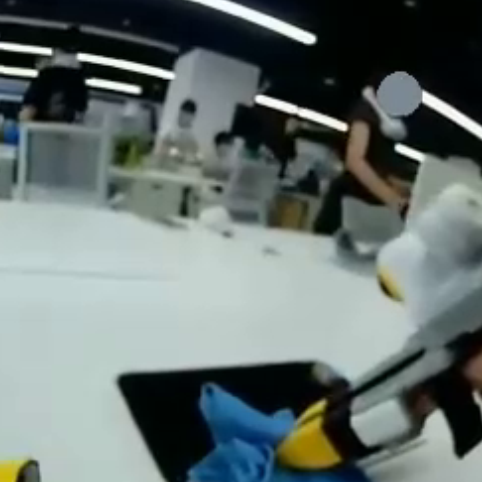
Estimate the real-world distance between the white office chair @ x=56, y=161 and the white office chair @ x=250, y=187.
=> 1797 mm
